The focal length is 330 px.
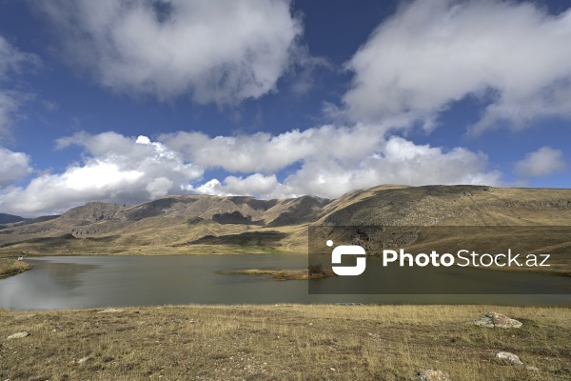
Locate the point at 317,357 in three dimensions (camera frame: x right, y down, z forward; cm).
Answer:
(166, 871, 1744)

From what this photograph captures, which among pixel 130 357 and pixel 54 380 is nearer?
pixel 54 380

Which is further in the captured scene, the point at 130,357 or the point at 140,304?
the point at 140,304

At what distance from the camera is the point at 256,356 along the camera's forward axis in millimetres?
17875

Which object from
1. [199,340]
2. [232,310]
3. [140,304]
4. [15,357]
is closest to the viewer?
[15,357]

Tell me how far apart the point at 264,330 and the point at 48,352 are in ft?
44.1

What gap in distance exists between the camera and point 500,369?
1542cm

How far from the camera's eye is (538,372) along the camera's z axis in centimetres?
1470

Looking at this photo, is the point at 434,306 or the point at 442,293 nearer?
the point at 434,306

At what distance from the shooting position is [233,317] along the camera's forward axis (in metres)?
33.4

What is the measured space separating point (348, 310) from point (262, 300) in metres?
24.1

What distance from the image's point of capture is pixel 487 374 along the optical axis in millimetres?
14719

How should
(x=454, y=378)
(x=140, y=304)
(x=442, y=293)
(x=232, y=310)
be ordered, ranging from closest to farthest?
1. (x=454, y=378)
2. (x=232, y=310)
3. (x=140, y=304)
4. (x=442, y=293)

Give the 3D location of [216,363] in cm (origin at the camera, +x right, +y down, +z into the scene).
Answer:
(-345, 863, 1672)

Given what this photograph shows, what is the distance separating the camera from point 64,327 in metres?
25.5

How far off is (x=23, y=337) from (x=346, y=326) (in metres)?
23.2

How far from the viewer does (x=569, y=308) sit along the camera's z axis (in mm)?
45906

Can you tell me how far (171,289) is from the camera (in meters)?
76.9

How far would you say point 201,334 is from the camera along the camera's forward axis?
2352cm

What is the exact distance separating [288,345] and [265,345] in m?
1.41

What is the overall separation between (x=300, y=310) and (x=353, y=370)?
26487 millimetres

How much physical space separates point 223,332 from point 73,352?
920 centimetres

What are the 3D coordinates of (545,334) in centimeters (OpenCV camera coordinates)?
(1759, 974, 2261)
